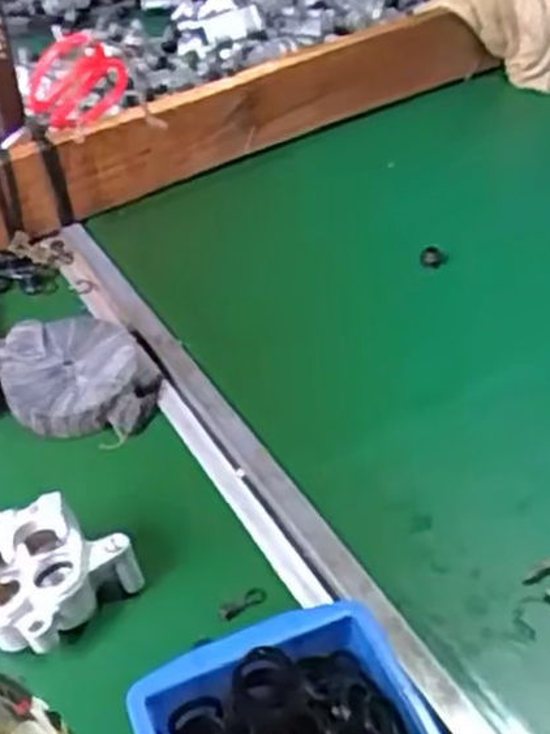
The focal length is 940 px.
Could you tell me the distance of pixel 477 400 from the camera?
692mm

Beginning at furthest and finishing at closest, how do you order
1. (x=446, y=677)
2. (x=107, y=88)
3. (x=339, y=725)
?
(x=107, y=88) → (x=446, y=677) → (x=339, y=725)

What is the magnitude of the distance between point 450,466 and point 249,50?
2.006 feet

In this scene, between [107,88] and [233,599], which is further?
[107,88]

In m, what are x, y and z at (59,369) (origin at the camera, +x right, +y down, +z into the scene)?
(-0.165, 0.002, 0.715)

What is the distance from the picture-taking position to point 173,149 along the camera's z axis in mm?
912

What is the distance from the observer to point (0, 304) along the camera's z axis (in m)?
0.812

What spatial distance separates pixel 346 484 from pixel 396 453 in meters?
0.046

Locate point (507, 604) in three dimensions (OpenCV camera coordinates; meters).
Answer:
(0.140, 0.142, 0.585)

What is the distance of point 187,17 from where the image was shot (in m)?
1.121

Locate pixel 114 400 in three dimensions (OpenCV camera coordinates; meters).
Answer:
(-0.120, 0.025, 0.702)

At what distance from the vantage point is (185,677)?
0.503m

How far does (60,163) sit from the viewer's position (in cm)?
84.9

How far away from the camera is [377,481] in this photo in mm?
641

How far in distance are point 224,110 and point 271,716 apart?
594 millimetres

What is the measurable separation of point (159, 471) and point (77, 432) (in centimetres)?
6.8

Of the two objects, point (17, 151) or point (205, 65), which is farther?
point (205, 65)

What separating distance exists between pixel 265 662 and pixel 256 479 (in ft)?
0.587

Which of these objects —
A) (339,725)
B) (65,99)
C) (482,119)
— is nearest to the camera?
(339,725)

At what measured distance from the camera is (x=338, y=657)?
1.756 ft

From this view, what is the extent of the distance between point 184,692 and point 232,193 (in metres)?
0.545

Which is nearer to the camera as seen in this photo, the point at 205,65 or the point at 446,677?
the point at 446,677

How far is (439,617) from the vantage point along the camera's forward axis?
0.579m
